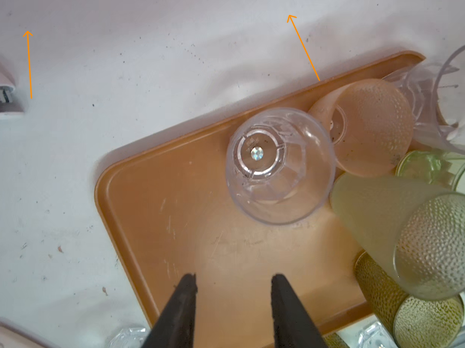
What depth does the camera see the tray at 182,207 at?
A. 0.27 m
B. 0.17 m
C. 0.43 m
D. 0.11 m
A. 0.27 m
